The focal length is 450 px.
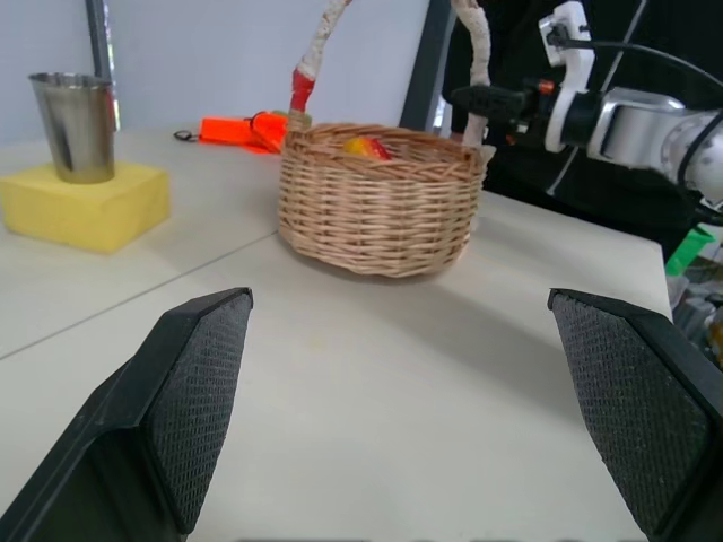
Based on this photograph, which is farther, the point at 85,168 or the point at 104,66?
the point at 104,66

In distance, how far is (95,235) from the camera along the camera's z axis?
0.390 m

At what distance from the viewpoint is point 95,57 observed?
35.55 inches

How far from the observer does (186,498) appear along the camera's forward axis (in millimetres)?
67

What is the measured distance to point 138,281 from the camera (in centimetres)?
35.4

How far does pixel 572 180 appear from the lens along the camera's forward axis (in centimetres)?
72.3

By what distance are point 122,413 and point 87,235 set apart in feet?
1.311

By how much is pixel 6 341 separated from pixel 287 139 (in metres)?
0.254

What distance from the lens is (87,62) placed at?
2.943ft

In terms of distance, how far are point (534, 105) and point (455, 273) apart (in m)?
0.173

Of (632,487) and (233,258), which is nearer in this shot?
(632,487)

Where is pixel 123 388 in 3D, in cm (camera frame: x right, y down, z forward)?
(-3.4, 1.6, 6.2)

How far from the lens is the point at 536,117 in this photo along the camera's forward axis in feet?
1.315

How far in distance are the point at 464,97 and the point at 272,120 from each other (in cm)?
39.5

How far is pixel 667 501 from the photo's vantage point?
0.063m

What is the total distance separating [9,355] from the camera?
265mm

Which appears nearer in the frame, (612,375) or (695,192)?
(612,375)

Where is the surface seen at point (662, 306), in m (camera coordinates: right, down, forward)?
(0.323, 0.036, 0.473)

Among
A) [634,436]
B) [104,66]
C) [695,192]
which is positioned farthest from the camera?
[104,66]

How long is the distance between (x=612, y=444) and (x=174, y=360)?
0.076 metres

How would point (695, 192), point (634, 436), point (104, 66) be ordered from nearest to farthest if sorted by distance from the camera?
1. point (634, 436)
2. point (695, 192)
3. point (104, 66)

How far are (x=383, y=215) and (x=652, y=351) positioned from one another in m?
0.302

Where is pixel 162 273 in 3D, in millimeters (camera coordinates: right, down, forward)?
(-168, 1, 369)
